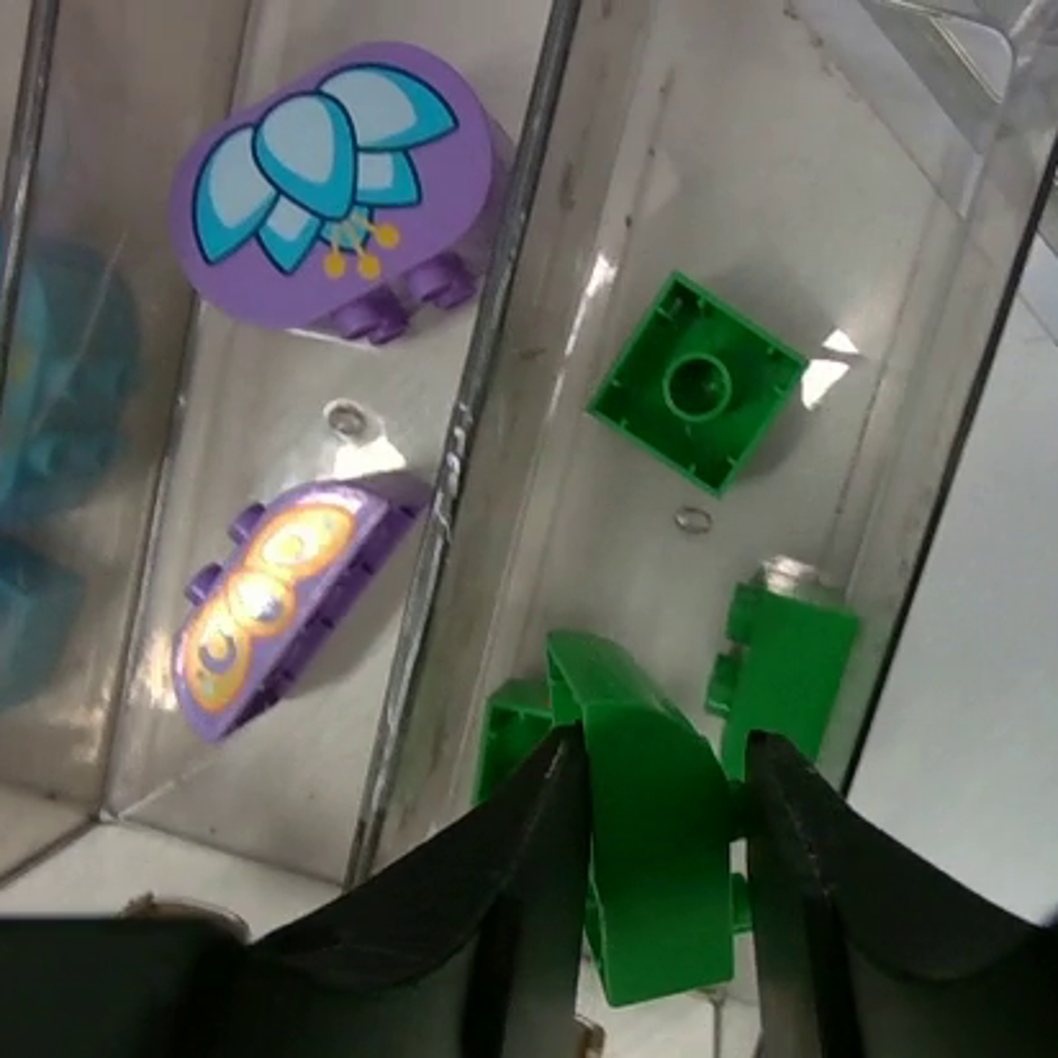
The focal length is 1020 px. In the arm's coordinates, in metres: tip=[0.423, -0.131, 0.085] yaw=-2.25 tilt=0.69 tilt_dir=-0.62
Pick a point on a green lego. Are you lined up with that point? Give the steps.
Green lego: pixel (702, 383)
Spot straight below the gripper: (666, 753)
Error right in the picture ≈ 0.003 m
Error up in the picture ≈ 0.057 m
Picture right, in the arm's axes = (cos(yaw), sin(yaw)) = (cos(-2.25), sin(-2.25)) = (-0.628, -0.778)
Picture up, in the arm's axes = (-sin(yaw), cos(yaw)) = (0.778, -0.628)
Move = error right × picture right + error up × picture up = 0.003 × (-0.628, -0.778) + 0.057 × (0.778, -0.628) = (0.042, -0.038) m
New position = tip + move = (0.423, -0.131) + (0.042, -0.038) = (0.465, -0.169) m
Distance to move = √(0.042² + (-0.038)²) = 0.057 m
Lined up (within 0.02 m)? 0.057 ≥ 0.02, so no
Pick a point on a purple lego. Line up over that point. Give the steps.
Purple lego: pixel (306, 553)
Spot straight below the gripper: (666, 753)
Error right in the picture ≈ -0.073 m
Error up in the picture ≈ 0.025 m
Picture right, in the arm's axes = (cos(yaw), sin(yaw)) = (cos(-2.25), sin(-2.25)) = (-0.628, -0.778)
Picture up, in the arm's axes = (-sin(yaw), cos(yaw)) = (0.778, -0.628)
Move = error right × picture right + error up × picture up = -0.073 × (-0.628, -0.778) + 0.025 × (0.778, -0.628) = (0.065, 0.041) m
New position = tip + move = (0.423, -0.131) + (0.065, 0.041) = (0.488, -0.090) m
Distance to move = √(0.065² + 0.041²) = 0.077 m
Lined up already (within 0.02 m)? 0.077 ≥ 0.02, so no
